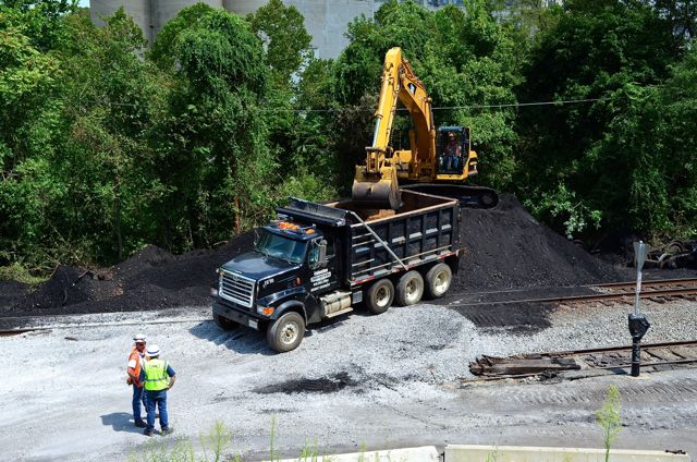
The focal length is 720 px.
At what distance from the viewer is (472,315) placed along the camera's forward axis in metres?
17.7

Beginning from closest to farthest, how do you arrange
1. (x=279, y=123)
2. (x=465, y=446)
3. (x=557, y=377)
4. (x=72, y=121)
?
(x=465, y=446), (x=557, y=377), (x=72, y=121), (x=279, y=123)

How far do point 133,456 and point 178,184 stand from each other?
16.0 m

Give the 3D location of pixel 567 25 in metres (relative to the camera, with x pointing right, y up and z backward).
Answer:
(9.24, 8.65, -30.12)

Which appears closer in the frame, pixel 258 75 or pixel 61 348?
pixel 61 348

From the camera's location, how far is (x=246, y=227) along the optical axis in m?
26.7

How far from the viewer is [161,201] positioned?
26359 millimetres

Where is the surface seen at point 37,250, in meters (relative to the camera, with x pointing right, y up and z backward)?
(-11.19, -0.69, -25.73)

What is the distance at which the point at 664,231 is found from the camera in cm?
2520

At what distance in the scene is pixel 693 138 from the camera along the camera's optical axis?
990 inches

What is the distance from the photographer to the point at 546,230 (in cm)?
2291

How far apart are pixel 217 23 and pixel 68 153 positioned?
7141 mm

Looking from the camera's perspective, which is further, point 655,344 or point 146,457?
point 655,344

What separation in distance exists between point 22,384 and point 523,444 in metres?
9.89

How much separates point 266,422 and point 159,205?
15.6 meters

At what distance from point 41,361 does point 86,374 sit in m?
1.41

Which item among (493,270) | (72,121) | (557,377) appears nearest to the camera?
(557,377)

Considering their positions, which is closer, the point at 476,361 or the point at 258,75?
the point at 476,361

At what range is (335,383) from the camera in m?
14.4

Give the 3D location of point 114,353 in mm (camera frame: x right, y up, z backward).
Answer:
(-5201, -2728, -15922)

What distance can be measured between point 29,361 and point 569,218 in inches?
766

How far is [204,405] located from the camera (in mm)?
13414

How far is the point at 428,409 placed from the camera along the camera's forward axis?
13.3m
